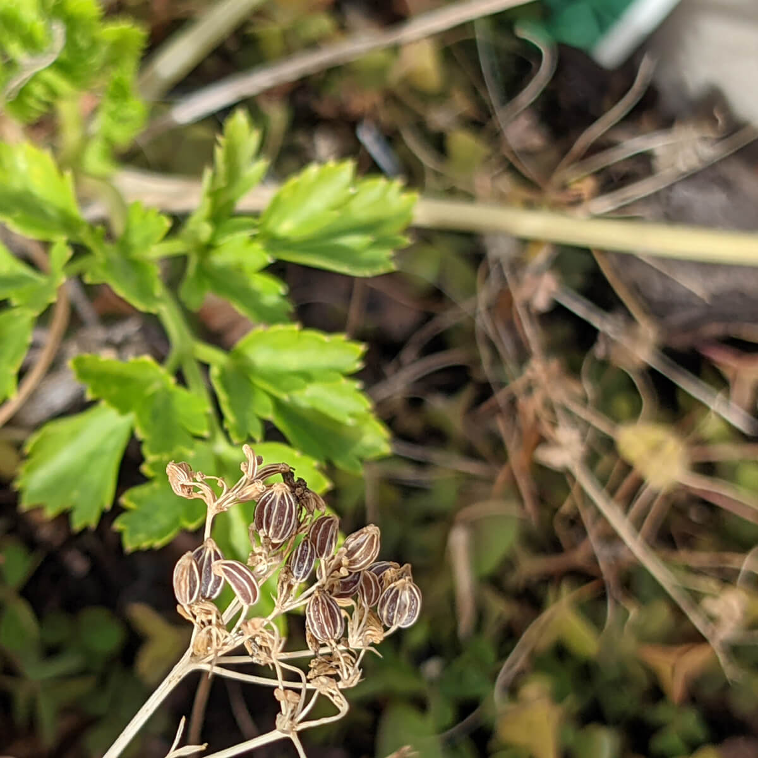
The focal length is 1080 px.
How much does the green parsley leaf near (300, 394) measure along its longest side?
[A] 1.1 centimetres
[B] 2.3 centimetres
[A] 1.1 centimetres

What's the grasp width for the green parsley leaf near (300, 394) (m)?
0.007 metres

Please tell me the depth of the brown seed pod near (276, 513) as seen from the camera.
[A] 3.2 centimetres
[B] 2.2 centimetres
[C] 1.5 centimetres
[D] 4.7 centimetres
[D] 4.7 centimetres

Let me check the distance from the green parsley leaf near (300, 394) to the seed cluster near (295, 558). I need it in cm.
1.8 centimetres

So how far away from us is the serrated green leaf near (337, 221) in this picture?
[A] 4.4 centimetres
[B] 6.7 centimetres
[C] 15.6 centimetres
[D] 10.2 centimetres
[B] 6.7 centimetres

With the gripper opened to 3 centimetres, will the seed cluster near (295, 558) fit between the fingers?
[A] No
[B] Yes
[B] Yes

